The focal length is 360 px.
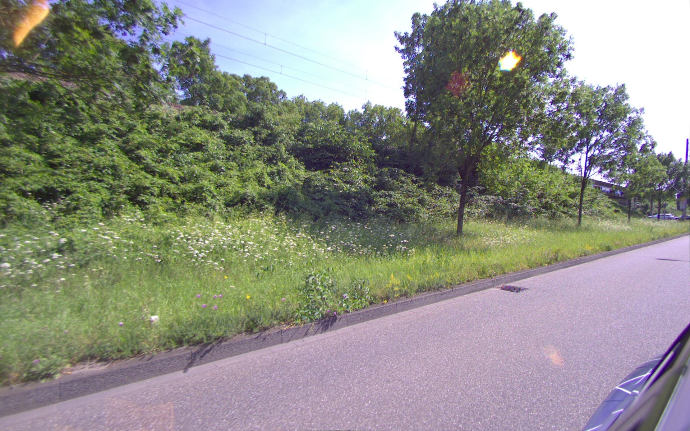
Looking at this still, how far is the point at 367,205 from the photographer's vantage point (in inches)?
570

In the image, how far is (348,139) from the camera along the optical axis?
54.8ft

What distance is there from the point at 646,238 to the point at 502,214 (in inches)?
264

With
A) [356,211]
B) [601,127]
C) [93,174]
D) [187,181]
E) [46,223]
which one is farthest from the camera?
[601,127]

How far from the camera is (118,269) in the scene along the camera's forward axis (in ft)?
19.3

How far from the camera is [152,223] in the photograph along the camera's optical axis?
28.4ft

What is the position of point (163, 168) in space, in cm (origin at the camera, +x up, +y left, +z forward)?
(129, 546, 1102)

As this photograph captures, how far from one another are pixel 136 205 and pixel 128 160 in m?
2.51

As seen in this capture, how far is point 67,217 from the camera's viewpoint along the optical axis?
7.67 m

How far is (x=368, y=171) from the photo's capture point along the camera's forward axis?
17.8m

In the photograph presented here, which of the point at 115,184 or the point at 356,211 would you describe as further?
the point at 356,211

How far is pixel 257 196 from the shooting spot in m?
10.8

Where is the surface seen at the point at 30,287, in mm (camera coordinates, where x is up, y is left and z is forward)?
(-990, 4187, 4818)

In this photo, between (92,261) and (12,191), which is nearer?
(92,261)

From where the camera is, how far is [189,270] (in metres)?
6.18

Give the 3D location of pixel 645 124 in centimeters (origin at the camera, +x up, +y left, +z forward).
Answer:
(529, -1929, 2252)

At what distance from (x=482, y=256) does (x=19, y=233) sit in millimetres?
9726

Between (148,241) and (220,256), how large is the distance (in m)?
1.59

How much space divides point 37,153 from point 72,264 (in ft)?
22.7

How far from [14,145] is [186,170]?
14.9 ft

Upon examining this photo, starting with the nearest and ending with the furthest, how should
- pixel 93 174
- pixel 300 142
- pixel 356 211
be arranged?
pixel 93 174, pixel 356 211, pixel 300 142

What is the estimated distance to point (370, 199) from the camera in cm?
1527
